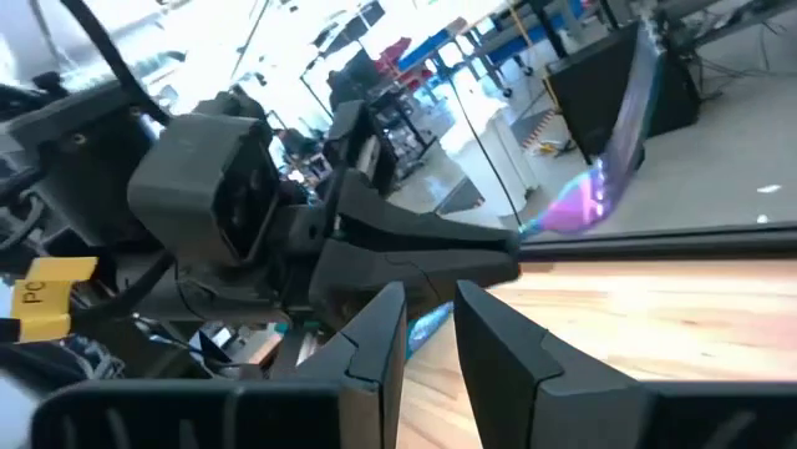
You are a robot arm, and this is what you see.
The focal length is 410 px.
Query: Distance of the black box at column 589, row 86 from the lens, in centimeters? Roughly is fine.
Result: 210
